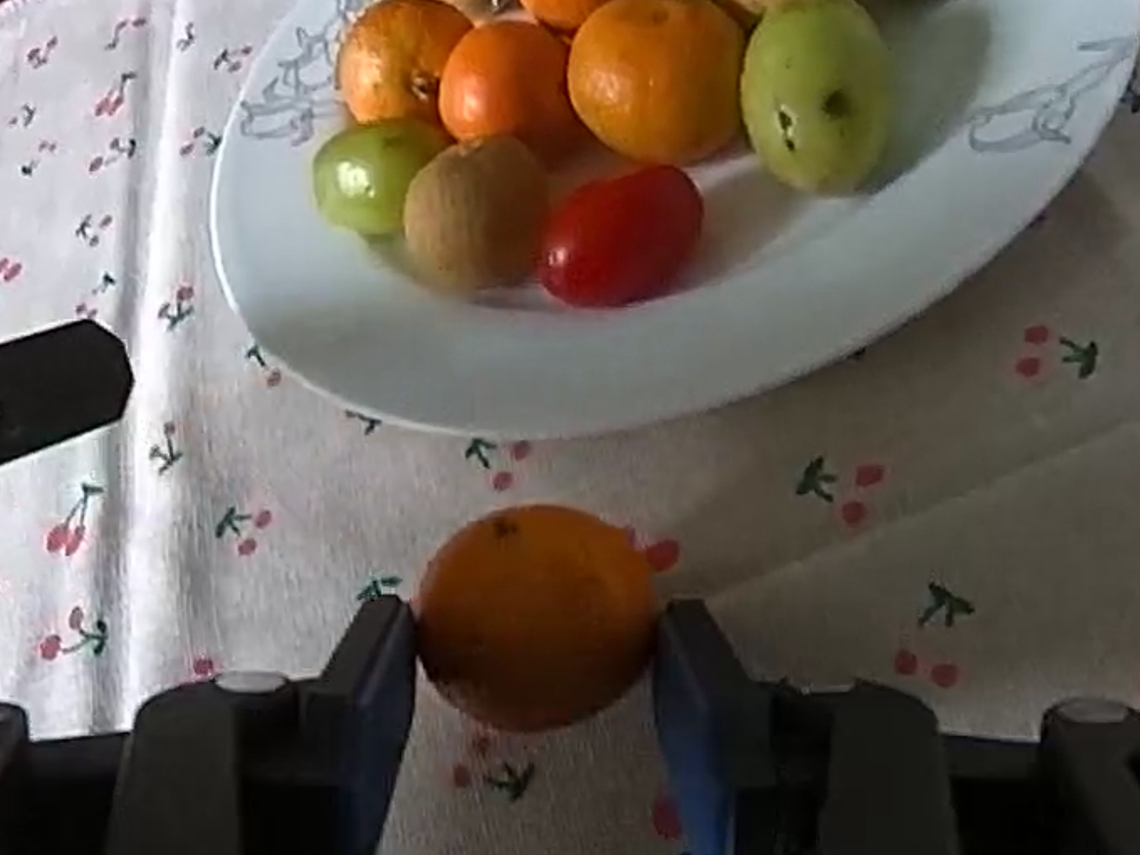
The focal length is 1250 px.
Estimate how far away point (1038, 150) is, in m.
0.192
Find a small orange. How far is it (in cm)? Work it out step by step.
Location: (534, 612)
Edge pixels: (516, 507), (559, 730)
Span in the image = sqrt((559 - 516)^2 + (730 - 507)^2) = 227 px
Actual span ≈ 2.6 cm
Depth = focal length * actual span / span in the image = 1250 * 2.6 / 227 = 14.3 cm
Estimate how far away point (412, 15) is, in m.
0.256
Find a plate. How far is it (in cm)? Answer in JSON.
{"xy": [1080, 10], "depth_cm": 20.8}
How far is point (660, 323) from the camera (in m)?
0.209
